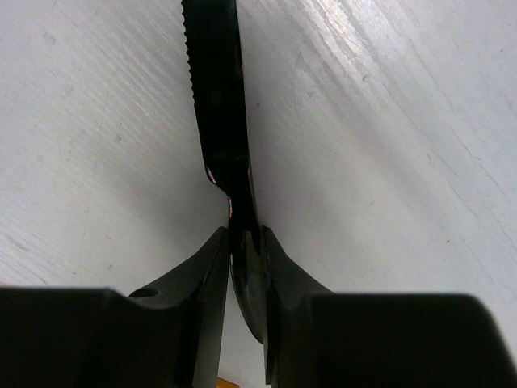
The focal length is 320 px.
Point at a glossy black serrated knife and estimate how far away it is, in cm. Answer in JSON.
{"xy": [211, 19], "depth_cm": 9.9}
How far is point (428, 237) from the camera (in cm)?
13.8
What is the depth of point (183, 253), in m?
0.147
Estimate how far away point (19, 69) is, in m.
0.109
